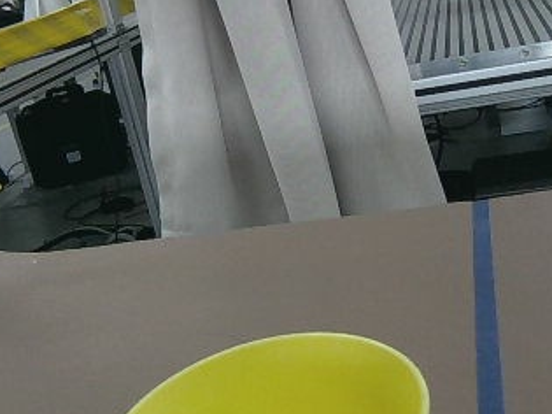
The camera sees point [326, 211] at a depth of 41.3 inches.
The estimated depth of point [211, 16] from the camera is 41.5 inches.
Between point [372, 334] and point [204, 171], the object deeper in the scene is point [204, 171].
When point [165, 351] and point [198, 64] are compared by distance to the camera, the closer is point [165, 351].
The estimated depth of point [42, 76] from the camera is 78.2 inches.
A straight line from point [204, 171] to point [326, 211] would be 7.2 inches long.
